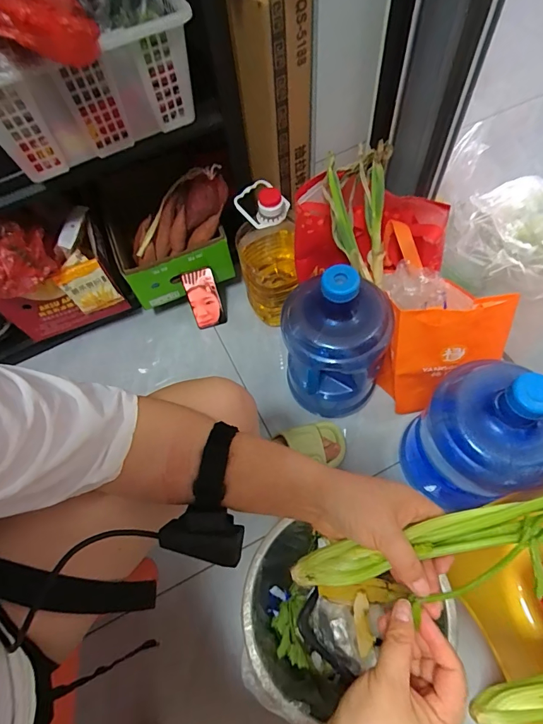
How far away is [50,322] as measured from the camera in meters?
0.97

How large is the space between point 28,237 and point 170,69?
0.41 meters

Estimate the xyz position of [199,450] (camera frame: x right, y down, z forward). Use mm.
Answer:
(-62, 76, 348)

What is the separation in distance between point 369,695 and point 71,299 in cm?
90.4

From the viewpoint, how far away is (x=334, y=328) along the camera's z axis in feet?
2.20

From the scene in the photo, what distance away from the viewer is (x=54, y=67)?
0.56 m

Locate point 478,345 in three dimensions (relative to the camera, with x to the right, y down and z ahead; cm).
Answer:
(37.8, -2.9, 73.2)

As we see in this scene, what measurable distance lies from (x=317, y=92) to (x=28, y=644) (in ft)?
2.93

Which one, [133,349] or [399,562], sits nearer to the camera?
[399,562]

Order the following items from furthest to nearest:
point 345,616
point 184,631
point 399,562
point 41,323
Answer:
point 41,323
point 184,631
point 345,616
point 399,562

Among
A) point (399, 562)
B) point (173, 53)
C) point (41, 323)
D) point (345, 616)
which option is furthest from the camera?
point (41, 323)

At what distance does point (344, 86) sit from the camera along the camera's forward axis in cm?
74.2

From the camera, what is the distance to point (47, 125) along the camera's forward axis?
632 mm

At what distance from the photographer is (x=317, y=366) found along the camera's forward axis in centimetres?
70.8

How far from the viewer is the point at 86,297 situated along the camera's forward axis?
3.016ft

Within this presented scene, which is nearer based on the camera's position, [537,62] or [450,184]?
[450,184]

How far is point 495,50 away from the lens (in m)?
1.35

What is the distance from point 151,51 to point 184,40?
0.05m

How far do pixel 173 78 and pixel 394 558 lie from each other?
754mm

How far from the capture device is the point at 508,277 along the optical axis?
0.96 meters

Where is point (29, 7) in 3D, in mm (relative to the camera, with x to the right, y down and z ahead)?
(-261, -382, 433)

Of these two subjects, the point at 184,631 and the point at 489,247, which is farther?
the point at 489,247

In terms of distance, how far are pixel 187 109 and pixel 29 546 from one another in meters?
0.70
